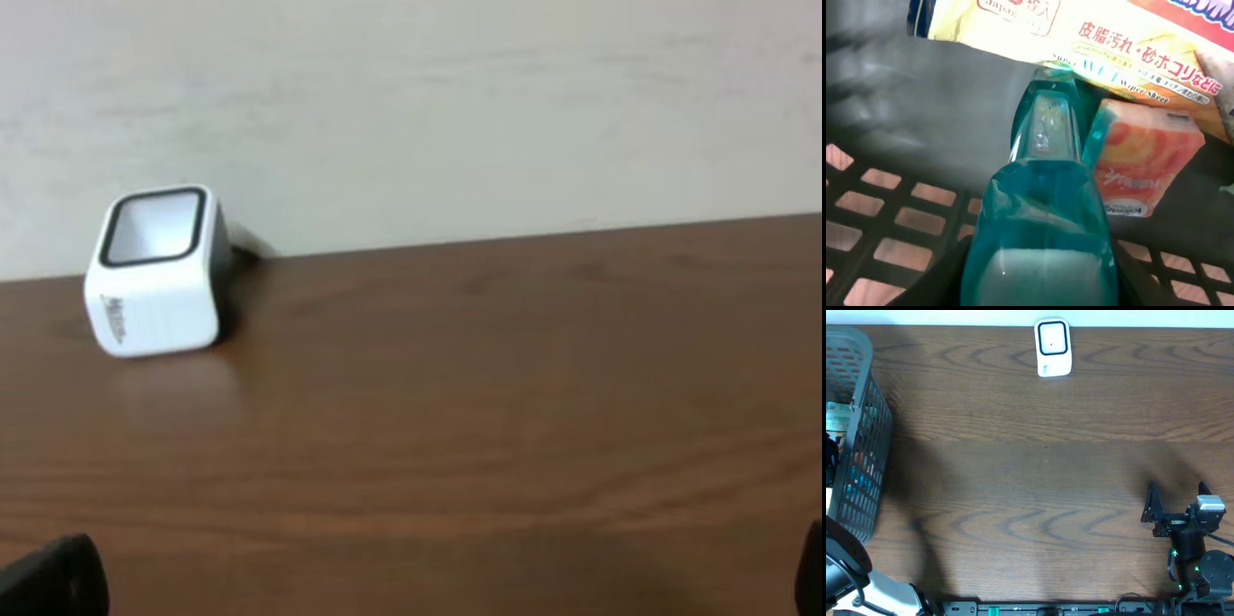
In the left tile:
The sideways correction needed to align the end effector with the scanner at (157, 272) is 191 mm left.
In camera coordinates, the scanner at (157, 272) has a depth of 459 mm.
